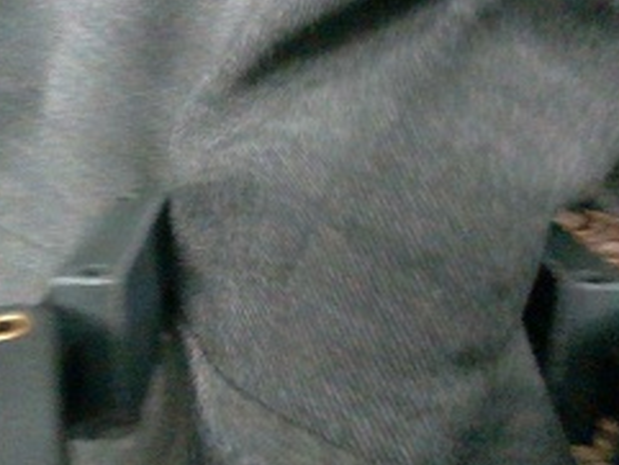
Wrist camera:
| pixel (435, 348) depth (from camera) | 7.4 centimeters. |
| pixel (263, 253) distance from lens | 7.7 centimeters. |
| measured depth of pixel (291, 376) | 7.6 centimeters. |
| depth reading for pixel (332, 150) | 7.2 centimeters. |
| camera depth of pixel (278, 188) | 7.4 centimeters. |
